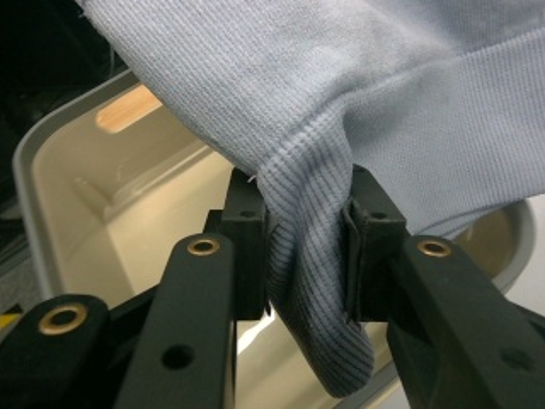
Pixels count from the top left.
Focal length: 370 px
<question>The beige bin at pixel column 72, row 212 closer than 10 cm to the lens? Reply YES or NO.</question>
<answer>NO.</answer>
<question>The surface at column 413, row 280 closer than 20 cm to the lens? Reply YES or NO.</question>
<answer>YES.</answer>
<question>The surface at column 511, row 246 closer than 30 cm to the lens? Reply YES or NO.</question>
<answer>YES.</answer>
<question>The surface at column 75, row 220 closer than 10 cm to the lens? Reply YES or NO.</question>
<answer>NO.</answer>
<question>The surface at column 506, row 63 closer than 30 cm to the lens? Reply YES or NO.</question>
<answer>YES.</answer>
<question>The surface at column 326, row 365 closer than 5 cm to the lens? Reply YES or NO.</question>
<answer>NO.</answer>
